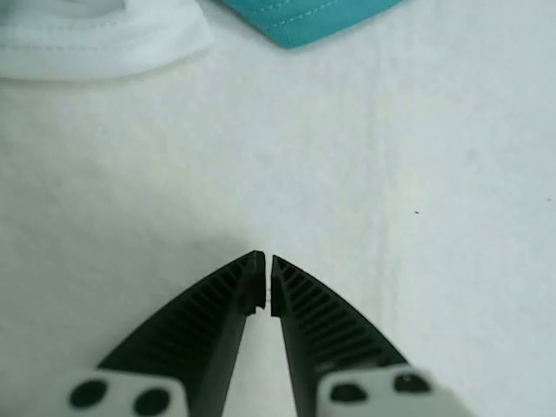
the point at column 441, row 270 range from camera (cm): 15
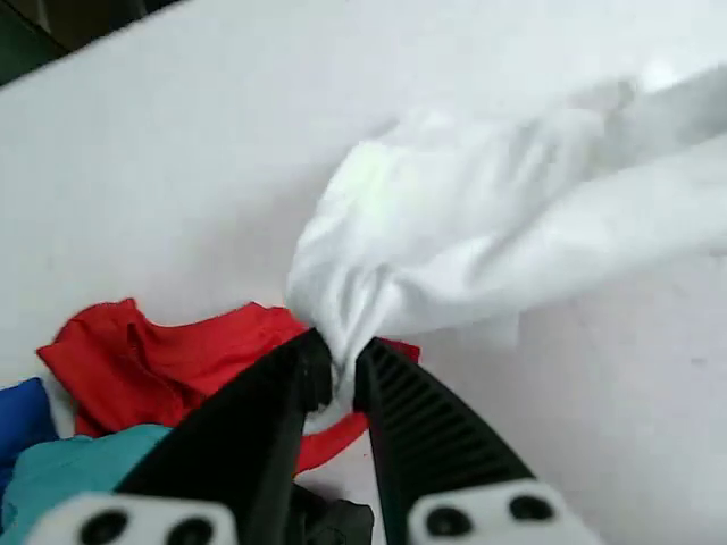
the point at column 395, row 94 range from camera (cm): 36
